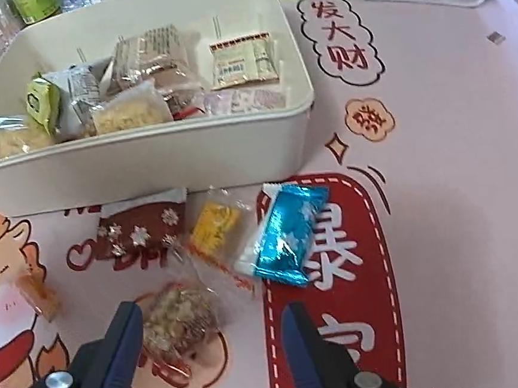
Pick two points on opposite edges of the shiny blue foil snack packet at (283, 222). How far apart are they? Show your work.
Physical span ≈ 7.3 cm
Edge pixels: (269, 279), (293, 184)
Apparent span = sqrt((293 - 269)^2 + (279 - 184)^2) = 98 px
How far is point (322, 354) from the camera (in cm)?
9.0
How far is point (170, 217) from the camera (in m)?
0.280
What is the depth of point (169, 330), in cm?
22.1
